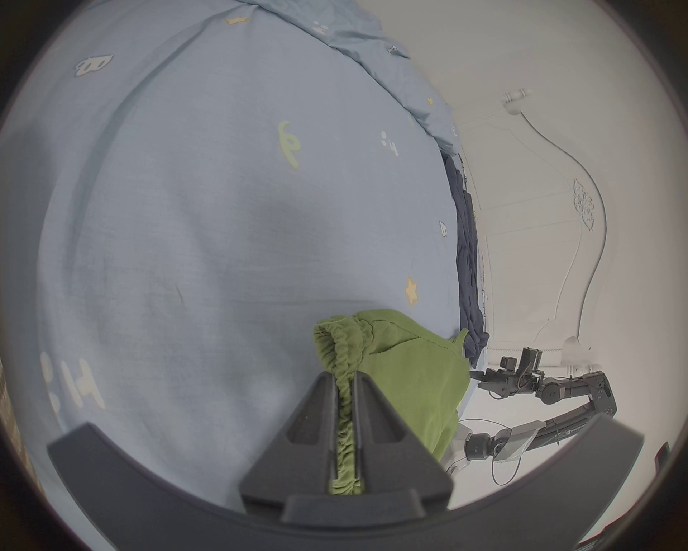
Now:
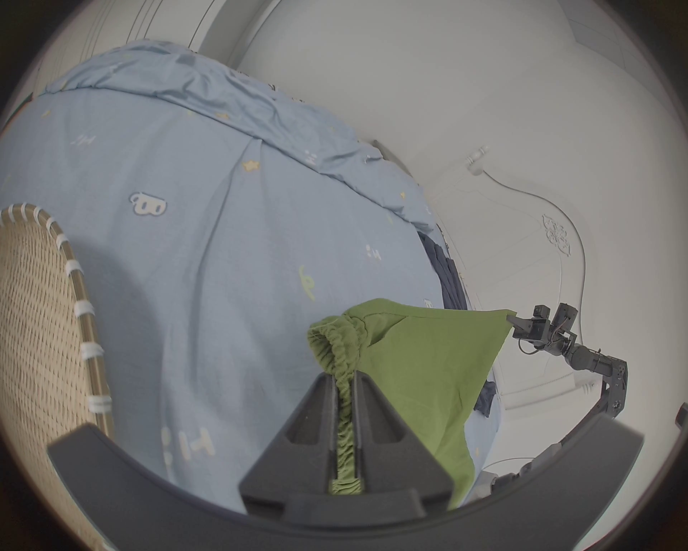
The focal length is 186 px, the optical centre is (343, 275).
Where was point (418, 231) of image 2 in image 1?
[440, 149]
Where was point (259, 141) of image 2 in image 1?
[254, 6]
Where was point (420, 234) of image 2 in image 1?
[443, 153]
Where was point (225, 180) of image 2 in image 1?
[197, 29]
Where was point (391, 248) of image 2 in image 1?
[411, 150]
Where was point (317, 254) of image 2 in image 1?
[311, 114]
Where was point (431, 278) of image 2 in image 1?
[449, 203]
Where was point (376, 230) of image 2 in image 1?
[394, 124]
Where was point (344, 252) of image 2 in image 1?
[351, 126]
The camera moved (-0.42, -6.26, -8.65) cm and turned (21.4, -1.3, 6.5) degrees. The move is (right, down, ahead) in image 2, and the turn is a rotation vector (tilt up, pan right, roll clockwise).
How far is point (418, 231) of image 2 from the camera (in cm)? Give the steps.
Same point in image 1: (440, 149)
Lens distortion: too large to triangulate
Depth by eye ≈ 73.1 cm
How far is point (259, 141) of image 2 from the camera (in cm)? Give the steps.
Same point in image 1: (254, 6)
Lens distortion: too large to triangulate
Depth by eye ≈ 33.2 cm
